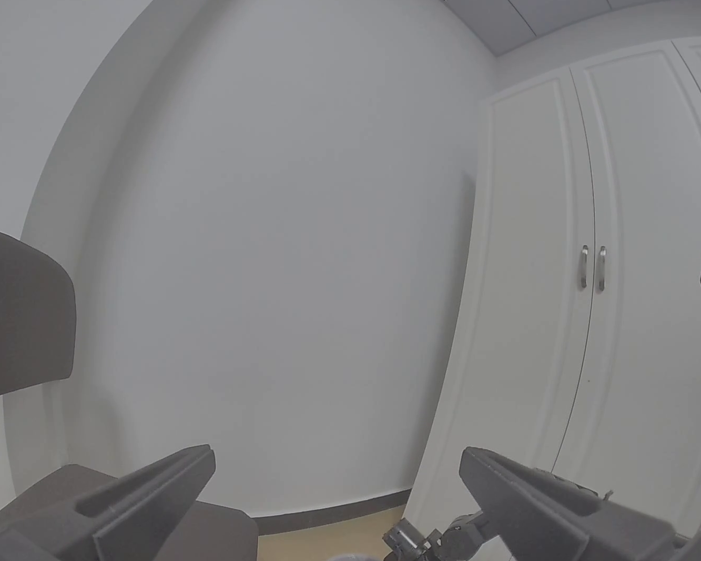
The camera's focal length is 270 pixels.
Camera-to-spot at pixel column 317, row 485 range?
(A) 0.79 metres
(B) 1.57 metres
=> (A)
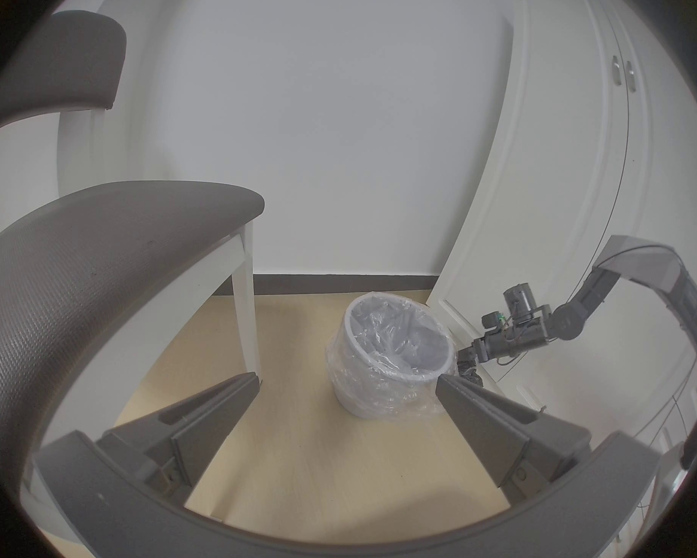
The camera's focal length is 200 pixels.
Camera-to-spot at pixel column 337, row 314 range?
(A) 0.17 metres
(B) 0.35 metres
(C) 0.73 metres
(D) 1.53 metres
=> (C)
